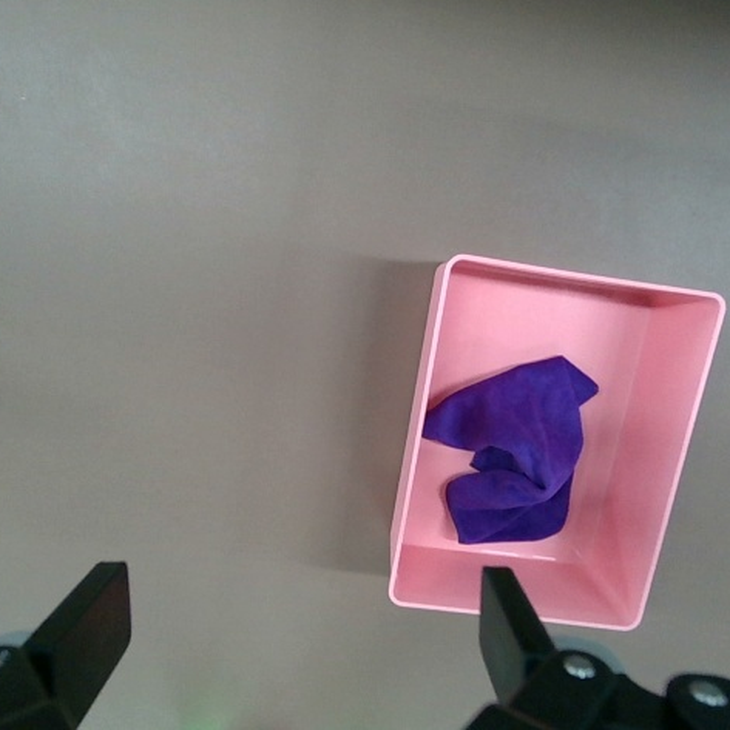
Q1. The cloth near (517, 417) within 30 inches of the fingers' ends?
A1. Yes

